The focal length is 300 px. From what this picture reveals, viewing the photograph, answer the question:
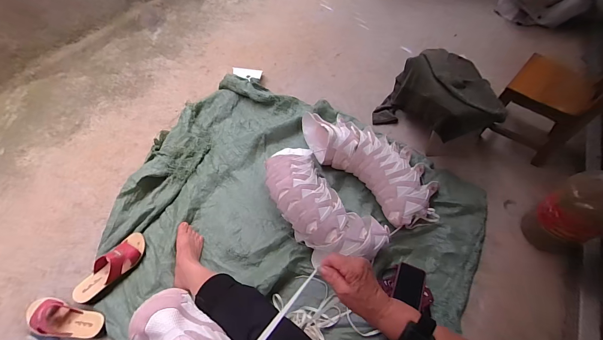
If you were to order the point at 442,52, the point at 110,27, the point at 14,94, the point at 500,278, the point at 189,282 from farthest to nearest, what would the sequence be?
the point at 110,27
the point at 14,94
the point at 442,52
the point at 500,278
the point at 189,282

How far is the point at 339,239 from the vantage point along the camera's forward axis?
86.4 centimetres

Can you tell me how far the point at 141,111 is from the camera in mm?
1365

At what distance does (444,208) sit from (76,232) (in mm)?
1257

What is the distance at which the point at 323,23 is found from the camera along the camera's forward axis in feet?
5.81

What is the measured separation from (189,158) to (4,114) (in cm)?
94.3

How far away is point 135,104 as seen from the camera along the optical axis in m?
1.39

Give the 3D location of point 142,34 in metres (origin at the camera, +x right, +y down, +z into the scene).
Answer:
(-0.936, -0.799, 1.765)

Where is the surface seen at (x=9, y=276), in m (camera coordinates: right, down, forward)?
(-0.889, 0.322, 0.911)

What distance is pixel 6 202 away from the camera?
3.538ft

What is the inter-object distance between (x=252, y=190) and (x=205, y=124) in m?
0.39

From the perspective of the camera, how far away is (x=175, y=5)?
6.408ft

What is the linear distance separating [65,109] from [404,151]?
1.50 meters

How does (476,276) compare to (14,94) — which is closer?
(476,276)

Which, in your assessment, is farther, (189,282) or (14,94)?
(14,94)

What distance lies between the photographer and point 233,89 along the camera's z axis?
4.425 ft

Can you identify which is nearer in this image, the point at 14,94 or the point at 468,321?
the point at 468,321

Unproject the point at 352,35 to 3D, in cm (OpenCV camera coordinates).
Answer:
(28.9, -76.8, 170.5)

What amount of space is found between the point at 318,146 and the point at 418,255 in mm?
534

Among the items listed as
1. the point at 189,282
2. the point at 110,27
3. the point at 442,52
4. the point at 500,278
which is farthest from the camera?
the point at 110,27

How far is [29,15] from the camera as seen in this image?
1939 millimetres

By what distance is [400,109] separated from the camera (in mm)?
1317

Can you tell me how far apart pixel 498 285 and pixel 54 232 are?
1.43 metres
